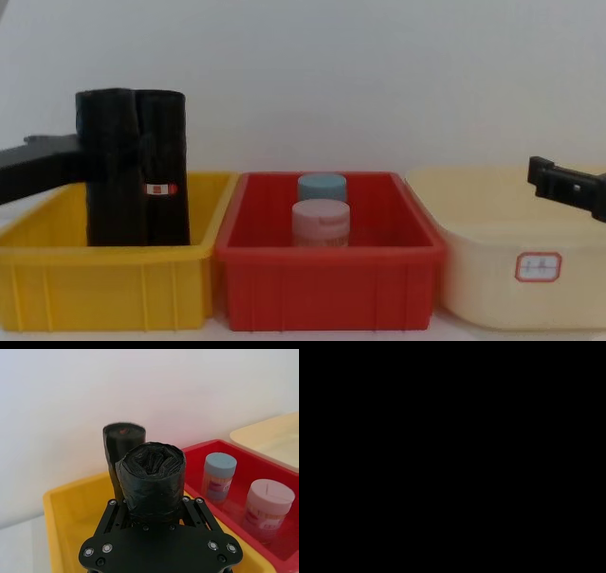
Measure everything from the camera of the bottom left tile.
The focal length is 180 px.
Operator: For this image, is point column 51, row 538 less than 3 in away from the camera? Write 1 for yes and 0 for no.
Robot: 0
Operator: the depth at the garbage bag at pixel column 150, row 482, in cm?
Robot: The depth is 10.5 cm.
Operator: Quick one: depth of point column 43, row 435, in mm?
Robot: 254 mm from the camera.
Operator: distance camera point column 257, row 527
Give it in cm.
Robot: Around 24.7 cm.
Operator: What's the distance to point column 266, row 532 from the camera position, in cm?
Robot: 24.5 cm, roughly.
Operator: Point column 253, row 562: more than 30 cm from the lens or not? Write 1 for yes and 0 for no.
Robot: 0
